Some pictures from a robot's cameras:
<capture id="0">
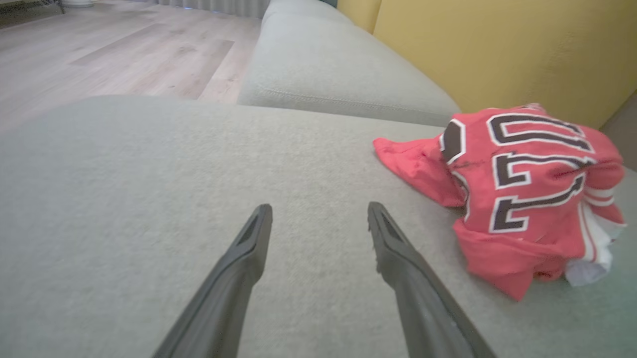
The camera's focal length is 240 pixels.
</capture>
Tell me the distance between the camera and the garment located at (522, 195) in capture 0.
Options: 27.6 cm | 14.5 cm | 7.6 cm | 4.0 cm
14.5 cm
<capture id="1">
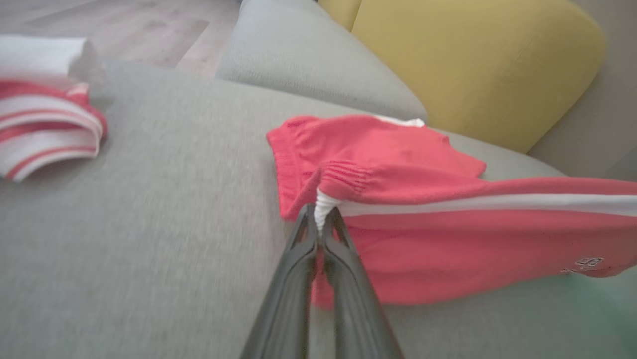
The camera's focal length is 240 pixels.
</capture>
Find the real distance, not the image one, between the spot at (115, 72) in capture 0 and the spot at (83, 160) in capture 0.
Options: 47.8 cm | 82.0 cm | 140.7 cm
140.7 cm
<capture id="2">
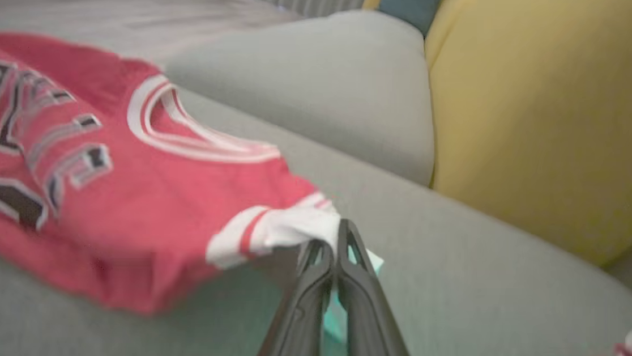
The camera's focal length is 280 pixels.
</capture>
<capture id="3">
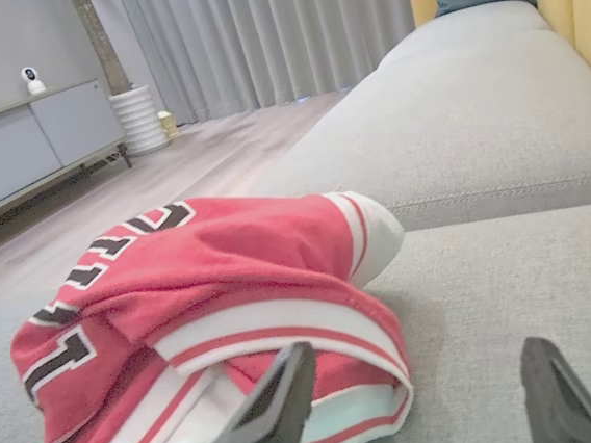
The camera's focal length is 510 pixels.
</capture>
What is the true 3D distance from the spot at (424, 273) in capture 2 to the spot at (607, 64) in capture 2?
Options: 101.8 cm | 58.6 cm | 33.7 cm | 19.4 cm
33.7 cm
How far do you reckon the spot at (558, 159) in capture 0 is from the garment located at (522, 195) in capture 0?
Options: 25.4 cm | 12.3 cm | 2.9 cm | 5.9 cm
2.9 cm
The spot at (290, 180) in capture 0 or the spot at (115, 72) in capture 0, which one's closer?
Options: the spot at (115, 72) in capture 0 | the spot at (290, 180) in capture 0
the spot at (290, 180) in capture 0
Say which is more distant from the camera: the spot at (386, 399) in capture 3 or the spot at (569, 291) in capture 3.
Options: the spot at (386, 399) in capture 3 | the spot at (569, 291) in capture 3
the spot at (569, 291) in capture 3
